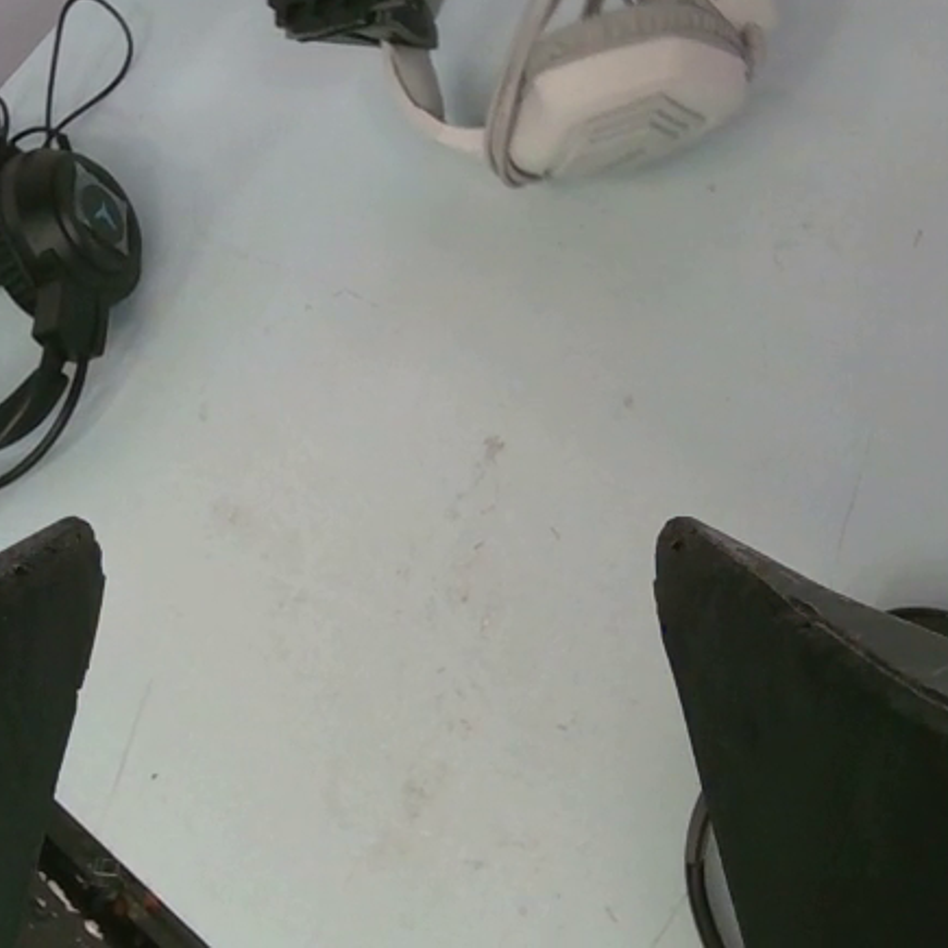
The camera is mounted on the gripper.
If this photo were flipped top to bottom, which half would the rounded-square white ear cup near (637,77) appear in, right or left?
Right

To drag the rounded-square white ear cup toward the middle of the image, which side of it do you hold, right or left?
Left

